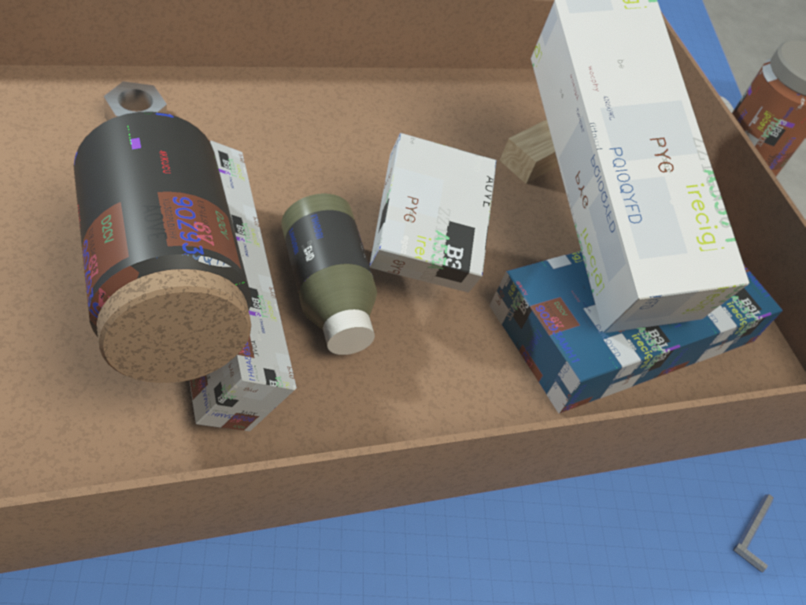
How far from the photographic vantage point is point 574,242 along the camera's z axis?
0.682 metres

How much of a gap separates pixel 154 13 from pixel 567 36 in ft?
1.018

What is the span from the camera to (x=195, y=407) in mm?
502

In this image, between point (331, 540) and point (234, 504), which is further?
point (331, 540)

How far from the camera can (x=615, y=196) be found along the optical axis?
0.538m

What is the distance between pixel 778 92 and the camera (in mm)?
697

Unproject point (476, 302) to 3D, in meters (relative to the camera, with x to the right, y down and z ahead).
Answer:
(0.052, 0.000, 0.622)

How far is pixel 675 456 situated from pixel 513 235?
0.665 ft

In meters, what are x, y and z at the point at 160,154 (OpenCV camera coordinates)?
(-0.130, -0.080, 0.473)

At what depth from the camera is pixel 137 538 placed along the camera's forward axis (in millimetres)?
455

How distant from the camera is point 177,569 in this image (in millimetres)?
467

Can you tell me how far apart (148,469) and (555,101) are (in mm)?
359

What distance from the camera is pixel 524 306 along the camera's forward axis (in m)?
0.583

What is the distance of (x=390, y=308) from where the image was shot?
60.2cm

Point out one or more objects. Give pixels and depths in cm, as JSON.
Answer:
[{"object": "box", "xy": [634, 165], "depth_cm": 54.7}, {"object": "jar", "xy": [159, 250], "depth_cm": 42.6}]

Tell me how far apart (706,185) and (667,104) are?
6.0cm

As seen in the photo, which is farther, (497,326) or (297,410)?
(497,326)

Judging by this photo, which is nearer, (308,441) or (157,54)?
(308,441)
